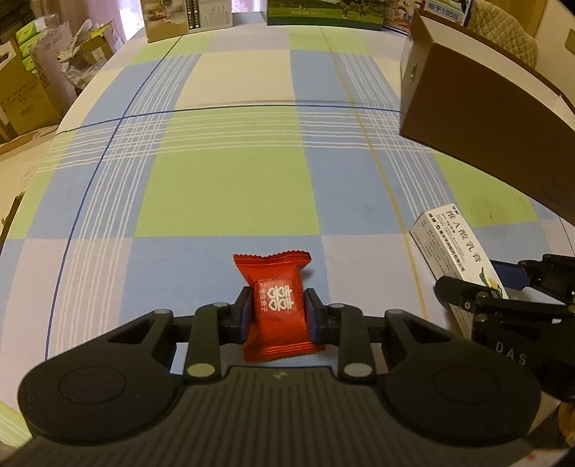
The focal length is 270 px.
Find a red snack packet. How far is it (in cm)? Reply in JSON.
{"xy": [278, 331], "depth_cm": 13.7}
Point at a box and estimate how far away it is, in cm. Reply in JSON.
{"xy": [446, 240], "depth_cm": 17.1}
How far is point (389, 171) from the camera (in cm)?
24.0
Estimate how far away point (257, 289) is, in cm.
14.7
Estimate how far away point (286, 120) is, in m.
0.271
